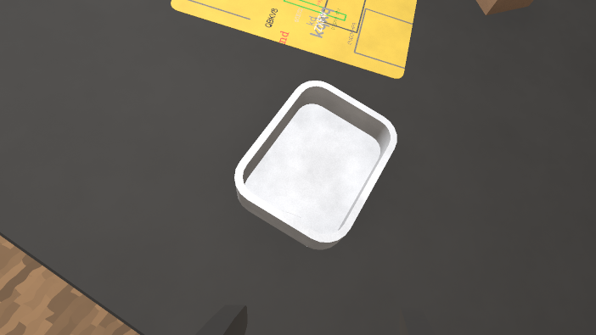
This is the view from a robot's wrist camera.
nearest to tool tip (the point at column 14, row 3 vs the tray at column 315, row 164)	tray at column 315, row 164
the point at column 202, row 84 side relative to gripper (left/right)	left
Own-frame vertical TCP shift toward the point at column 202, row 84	up
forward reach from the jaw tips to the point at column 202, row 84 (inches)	10.2
